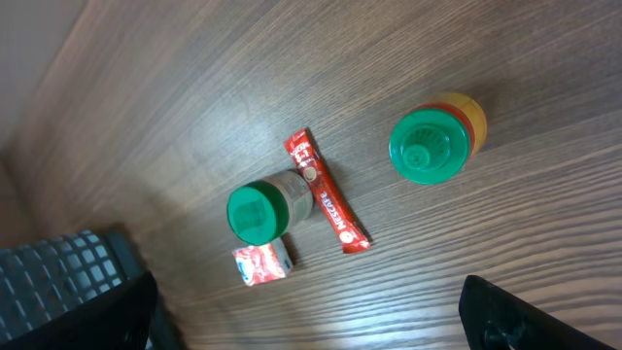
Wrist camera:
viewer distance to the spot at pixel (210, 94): 16.9in
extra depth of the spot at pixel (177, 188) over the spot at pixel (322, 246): 4.3in
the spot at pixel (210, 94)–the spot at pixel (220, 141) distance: 2.5in
